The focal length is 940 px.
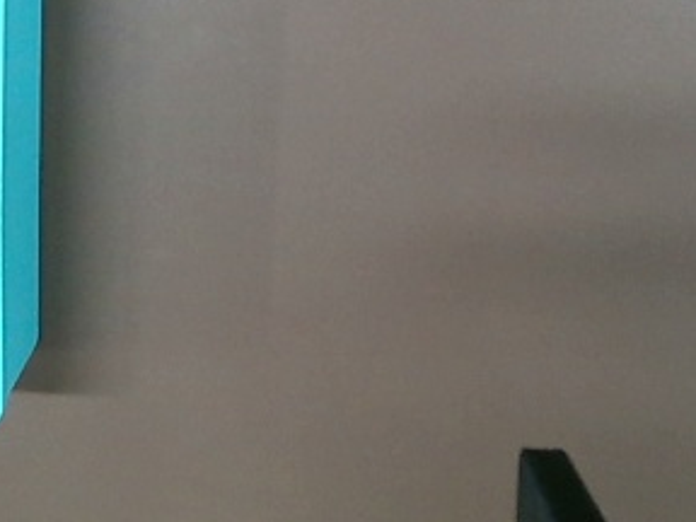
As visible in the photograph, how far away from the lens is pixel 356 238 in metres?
0.638

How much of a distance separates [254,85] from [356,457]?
27.3 centimetres

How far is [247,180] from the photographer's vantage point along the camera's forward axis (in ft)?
2.053

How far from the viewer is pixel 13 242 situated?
1.864 feet

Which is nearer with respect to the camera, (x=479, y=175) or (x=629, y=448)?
(x=479, y=175)

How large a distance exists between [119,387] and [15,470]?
10.1cm

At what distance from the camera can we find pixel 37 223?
626mm

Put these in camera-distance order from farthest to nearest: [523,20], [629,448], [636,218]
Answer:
[629,448], [636,218], [523,20]

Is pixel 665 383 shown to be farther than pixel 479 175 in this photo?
Yes

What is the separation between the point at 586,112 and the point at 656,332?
162mm

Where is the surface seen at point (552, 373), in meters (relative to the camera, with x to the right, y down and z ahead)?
(0.140, 0.076, 0.669)

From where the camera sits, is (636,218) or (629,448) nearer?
(636,218)

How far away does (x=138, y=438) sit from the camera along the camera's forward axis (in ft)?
2.225

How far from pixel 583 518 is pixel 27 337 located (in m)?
0.552

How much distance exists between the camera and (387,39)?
23.65 inches

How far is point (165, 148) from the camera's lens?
619mm

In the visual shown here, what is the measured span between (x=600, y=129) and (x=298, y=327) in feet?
0.798

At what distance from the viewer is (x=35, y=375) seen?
664 millimetres

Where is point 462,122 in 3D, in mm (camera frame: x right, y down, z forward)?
(75, -92, 617)

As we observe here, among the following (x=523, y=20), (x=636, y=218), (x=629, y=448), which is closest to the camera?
(x=523, y=20)

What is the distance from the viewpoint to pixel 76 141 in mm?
616

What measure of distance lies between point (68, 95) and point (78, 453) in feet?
0.843

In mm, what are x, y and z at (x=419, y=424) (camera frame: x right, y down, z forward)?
(49, 112, 678)
